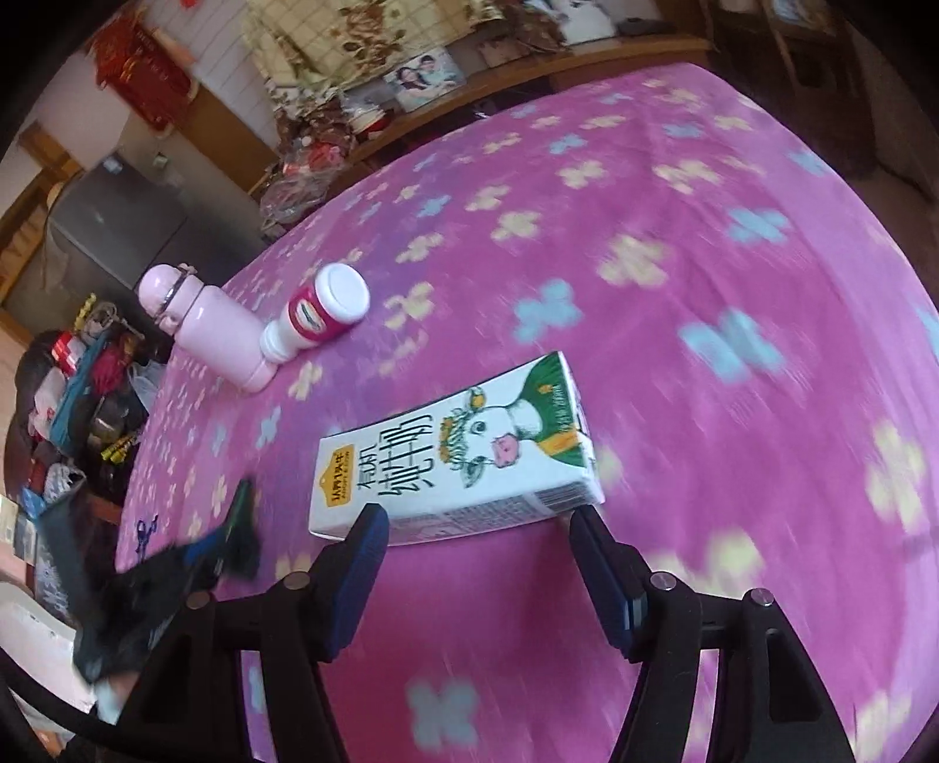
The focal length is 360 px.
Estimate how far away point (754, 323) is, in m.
0.118
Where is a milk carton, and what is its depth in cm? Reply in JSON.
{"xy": [464, 452], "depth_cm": 12.7}
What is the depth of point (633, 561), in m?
0.082
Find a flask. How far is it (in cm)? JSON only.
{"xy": [206, 326], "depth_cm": 24.3}
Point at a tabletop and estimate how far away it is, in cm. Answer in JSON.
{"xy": [705, 264], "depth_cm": 14.1}
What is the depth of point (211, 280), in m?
1.374
